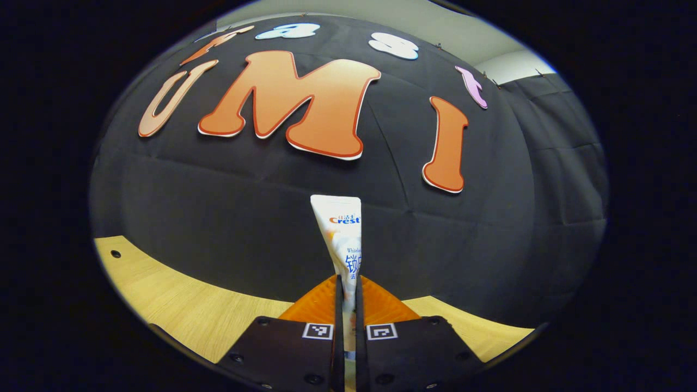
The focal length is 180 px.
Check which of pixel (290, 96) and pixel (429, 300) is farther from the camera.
pixel (429, 300)

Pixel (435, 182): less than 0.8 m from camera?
Yes

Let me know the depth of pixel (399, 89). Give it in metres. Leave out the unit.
0.377

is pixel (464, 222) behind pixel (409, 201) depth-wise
Yes

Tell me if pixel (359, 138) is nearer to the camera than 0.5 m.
Yes

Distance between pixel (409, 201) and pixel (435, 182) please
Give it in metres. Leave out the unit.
0.102

